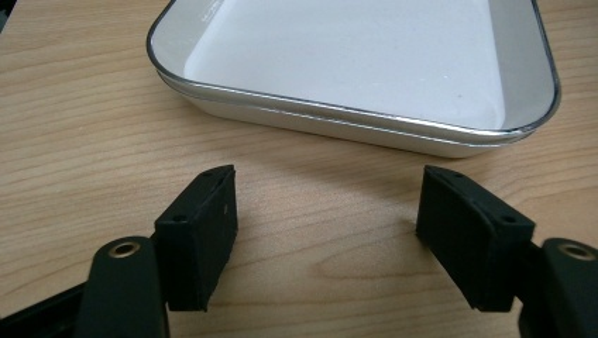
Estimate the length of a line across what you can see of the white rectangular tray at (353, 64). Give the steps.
True size ≈ 14.4 cm
Edges: (162, 78), (557, 78)
Size in the image = 557 − 162 = 395 px
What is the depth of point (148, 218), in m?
0.11
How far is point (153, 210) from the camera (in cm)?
11.6
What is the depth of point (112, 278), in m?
0.06
